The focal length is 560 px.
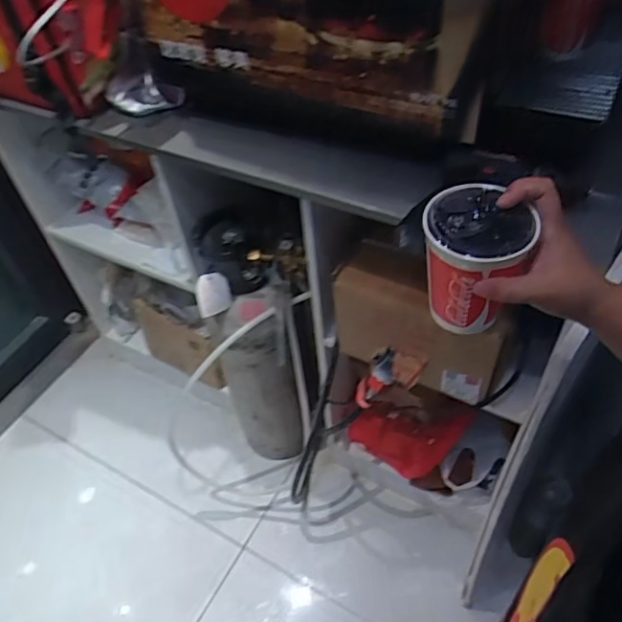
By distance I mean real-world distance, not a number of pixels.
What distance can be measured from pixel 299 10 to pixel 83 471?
127.5 centimetres

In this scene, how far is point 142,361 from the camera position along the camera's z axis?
1631 millimetres

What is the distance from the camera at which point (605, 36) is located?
74.8 centimetres

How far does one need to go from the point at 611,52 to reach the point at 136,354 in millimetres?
1356

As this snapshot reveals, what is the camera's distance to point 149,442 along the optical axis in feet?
4.977

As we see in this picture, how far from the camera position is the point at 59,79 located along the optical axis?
900 millimetres

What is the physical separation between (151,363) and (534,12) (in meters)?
1.313

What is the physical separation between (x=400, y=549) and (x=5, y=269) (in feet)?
4.107

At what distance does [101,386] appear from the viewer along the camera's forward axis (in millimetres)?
1624

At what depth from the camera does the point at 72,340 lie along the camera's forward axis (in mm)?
1757

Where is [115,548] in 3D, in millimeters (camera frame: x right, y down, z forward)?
(-471, 573, 1358)

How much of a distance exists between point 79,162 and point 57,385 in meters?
0.706

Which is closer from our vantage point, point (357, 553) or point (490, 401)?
point (490, 401)

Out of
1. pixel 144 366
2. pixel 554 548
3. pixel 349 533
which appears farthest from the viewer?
pixel 144 366

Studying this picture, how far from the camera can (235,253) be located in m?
1.045

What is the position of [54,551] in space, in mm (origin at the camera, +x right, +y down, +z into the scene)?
(-617, 578, 1355)

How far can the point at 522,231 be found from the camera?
0.426m

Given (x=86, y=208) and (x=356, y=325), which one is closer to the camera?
(x=356, y=325)

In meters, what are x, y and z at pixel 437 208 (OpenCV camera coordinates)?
(0.102, -0.083, 0.454)

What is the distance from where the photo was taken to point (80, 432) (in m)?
1.554

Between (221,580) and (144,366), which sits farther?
(144,366)

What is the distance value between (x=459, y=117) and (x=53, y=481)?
1.347m

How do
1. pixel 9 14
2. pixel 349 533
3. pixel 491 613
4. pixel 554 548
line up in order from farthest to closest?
pixel 349 533, pixel 491 613, pixel 9 14, pixel 554 548
